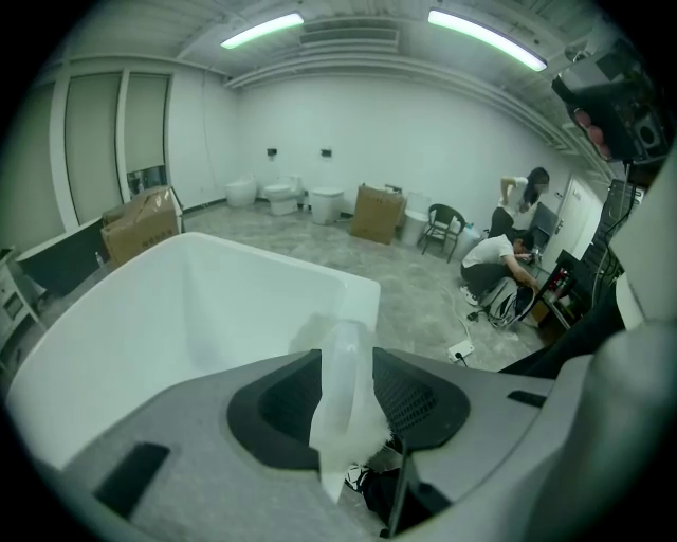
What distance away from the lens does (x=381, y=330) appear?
0.93 m

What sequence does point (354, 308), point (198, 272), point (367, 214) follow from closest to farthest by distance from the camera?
point (354, 308) → point (198, 272) → point (367, 214)

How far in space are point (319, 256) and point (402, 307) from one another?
2.866 ft

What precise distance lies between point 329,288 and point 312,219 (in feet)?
7.40

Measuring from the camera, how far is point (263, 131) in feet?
7.39

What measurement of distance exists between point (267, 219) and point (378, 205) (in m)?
1.60

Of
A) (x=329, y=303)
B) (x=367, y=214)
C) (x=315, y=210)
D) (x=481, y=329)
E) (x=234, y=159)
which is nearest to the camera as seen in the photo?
(x=329, y=303)

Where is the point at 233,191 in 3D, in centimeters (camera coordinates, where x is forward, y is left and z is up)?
(235.6, 194.5, 144.1)

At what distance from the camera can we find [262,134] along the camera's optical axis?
2289mm

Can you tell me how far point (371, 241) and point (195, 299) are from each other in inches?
73.51

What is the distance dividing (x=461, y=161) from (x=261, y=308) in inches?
118.19

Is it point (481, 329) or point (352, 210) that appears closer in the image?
point (481, 329)

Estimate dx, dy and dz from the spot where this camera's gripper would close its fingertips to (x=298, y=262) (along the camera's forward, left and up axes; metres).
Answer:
(0.278, 0.116, 0.077)

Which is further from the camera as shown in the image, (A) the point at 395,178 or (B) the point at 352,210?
(B) the point at 352,210

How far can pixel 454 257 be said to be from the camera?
78.55 inches

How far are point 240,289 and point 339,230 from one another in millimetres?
1891

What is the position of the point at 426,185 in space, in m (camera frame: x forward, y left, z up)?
(2.134, -1.305, 1.331)

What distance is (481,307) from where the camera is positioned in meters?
1.21

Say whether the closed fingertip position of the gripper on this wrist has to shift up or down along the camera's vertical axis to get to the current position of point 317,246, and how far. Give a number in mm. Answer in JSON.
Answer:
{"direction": "up", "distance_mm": 331}

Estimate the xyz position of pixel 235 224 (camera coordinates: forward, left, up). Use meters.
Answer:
(1.907, 1.462, 0.641)

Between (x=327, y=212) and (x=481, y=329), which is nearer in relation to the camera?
(x=481, y=329)

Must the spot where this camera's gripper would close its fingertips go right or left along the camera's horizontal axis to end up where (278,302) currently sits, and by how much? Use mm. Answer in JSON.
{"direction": "left", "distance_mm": 177}

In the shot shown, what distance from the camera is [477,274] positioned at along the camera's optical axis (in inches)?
48.57

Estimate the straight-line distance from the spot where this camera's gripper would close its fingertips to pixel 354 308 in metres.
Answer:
0.20

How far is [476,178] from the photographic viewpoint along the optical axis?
1.82 m

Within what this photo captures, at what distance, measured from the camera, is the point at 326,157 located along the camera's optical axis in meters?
2.31

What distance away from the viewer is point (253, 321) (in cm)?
44.3
